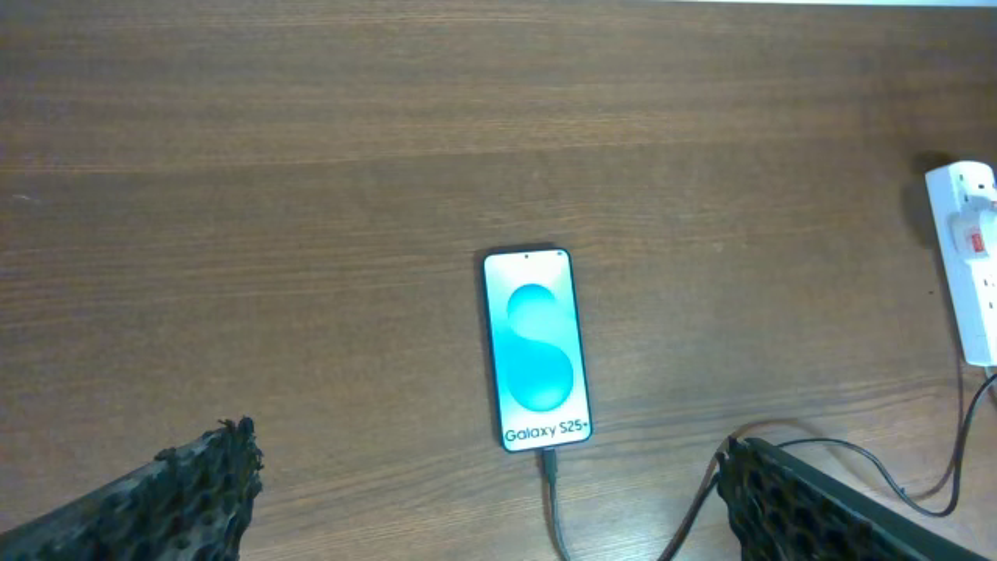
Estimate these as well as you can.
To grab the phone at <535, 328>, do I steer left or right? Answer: Right.
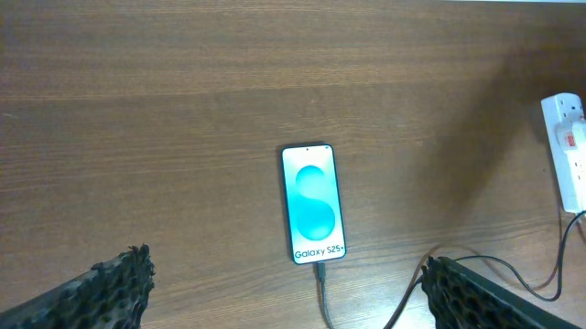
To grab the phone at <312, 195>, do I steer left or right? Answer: Right.
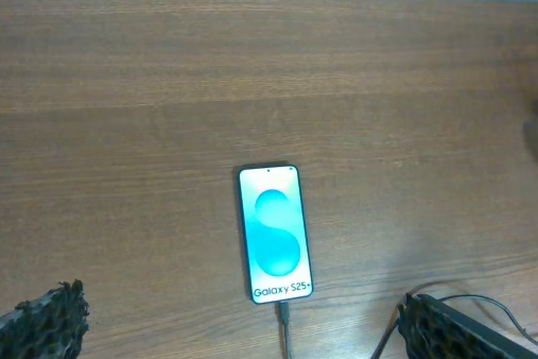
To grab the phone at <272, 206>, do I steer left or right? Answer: Right.
